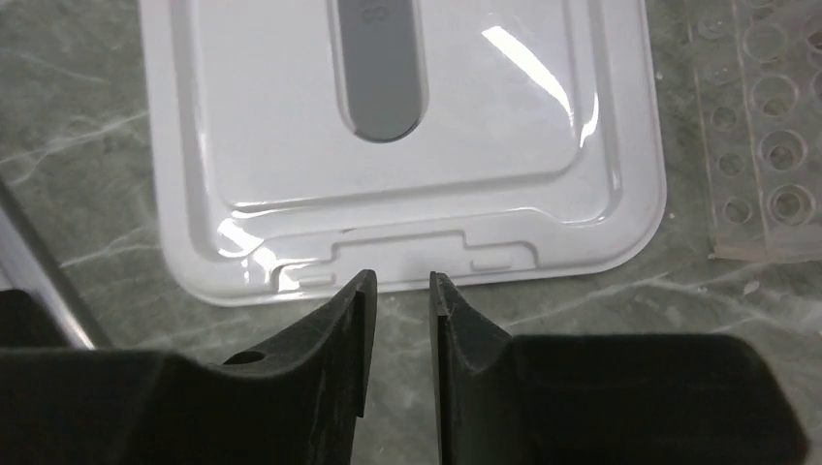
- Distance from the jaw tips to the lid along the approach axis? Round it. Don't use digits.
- six centimetres
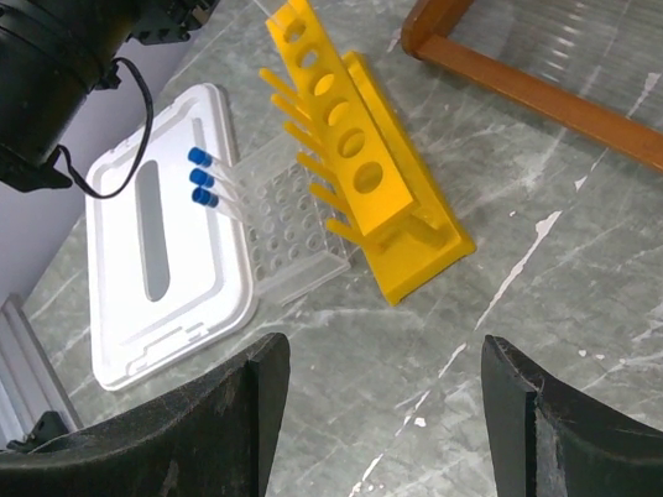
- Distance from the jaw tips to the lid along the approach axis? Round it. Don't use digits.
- twenty-five centimetres
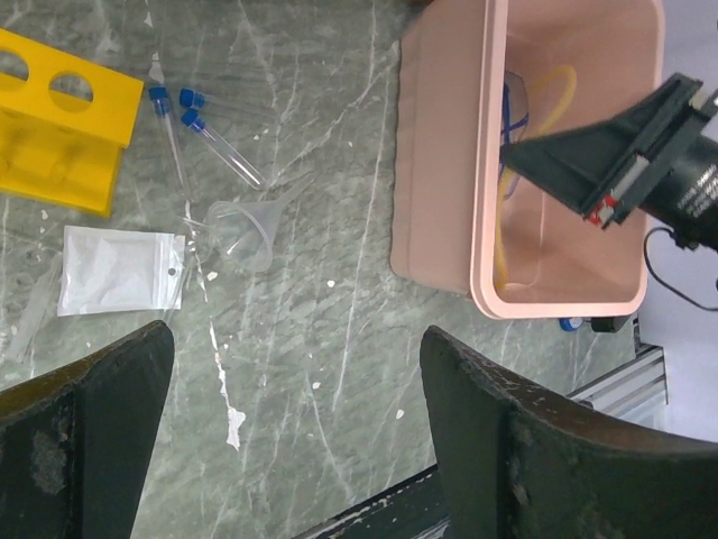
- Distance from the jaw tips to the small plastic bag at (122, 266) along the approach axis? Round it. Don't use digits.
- fourteen centimetres
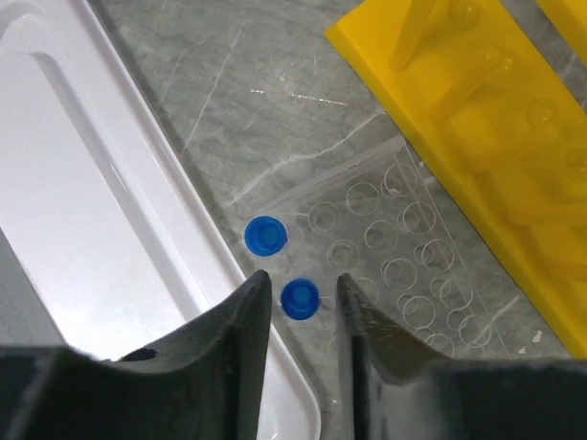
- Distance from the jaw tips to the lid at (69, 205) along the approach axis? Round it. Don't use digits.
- six centimetres
